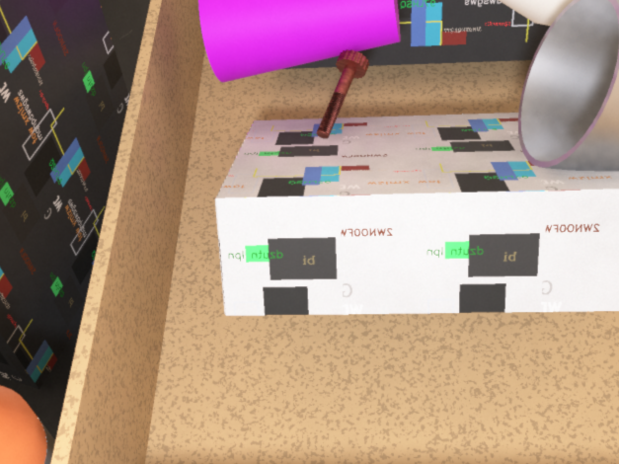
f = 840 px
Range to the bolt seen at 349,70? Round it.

Its depth is about 51 cm.

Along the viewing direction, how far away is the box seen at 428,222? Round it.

Estimated at 40 cm.

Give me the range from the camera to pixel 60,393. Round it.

Its depth is about 50 cm.

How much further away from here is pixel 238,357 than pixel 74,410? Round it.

Roughly 14 cm.

